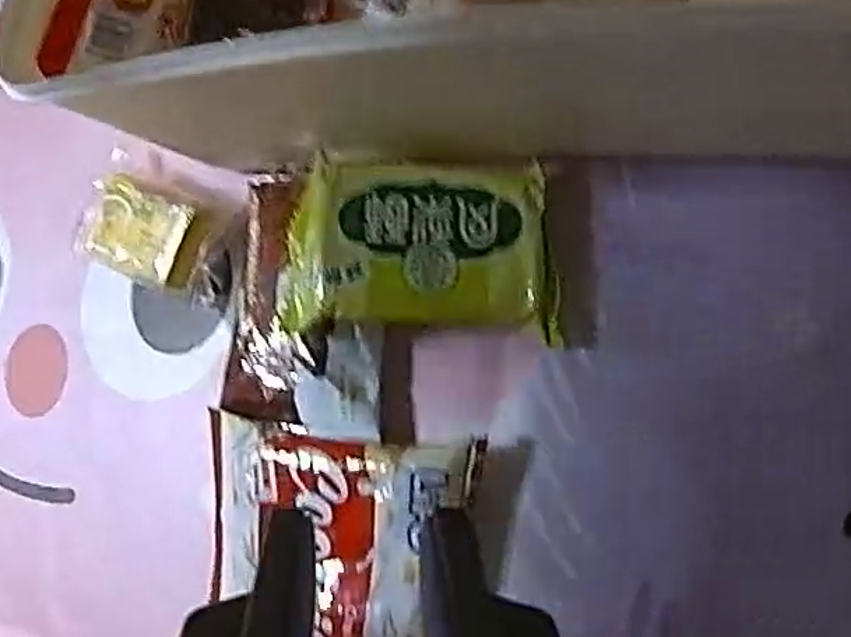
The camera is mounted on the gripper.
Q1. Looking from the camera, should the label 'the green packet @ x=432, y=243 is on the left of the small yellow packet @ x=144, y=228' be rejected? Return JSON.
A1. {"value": "yes"}

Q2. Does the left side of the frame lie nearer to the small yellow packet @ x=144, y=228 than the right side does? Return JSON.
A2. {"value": "yes"}

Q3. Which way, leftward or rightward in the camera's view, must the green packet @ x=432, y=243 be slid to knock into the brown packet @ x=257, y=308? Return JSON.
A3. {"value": "leftward"}

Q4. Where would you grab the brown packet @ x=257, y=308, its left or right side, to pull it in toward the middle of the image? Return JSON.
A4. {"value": "right"}

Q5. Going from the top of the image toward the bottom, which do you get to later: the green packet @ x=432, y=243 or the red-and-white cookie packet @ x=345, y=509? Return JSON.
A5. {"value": "the red-and-white cookie packet"}

